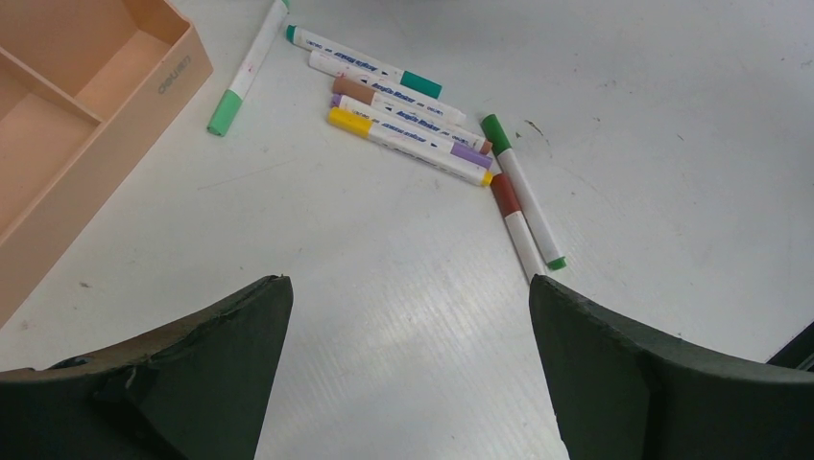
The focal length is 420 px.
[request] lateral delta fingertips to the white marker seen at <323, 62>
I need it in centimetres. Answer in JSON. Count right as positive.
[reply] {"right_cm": -6.5}
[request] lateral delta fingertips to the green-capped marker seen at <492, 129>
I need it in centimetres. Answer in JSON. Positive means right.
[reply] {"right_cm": 5.9}
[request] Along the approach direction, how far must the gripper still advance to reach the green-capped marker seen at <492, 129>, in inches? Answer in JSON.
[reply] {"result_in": 6.9}
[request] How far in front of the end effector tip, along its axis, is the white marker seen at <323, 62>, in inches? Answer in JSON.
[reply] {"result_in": 8.1}
